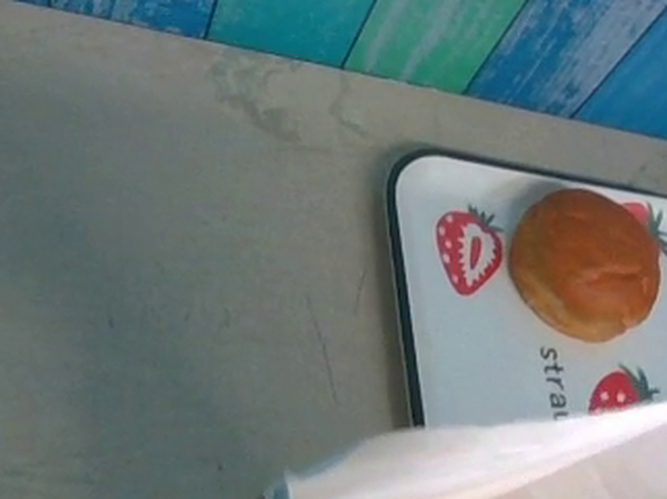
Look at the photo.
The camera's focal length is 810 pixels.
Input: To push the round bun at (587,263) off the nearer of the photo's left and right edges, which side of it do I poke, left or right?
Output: Left.
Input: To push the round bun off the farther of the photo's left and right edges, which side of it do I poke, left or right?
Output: Right.
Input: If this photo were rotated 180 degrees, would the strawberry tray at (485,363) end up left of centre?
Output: Yes.
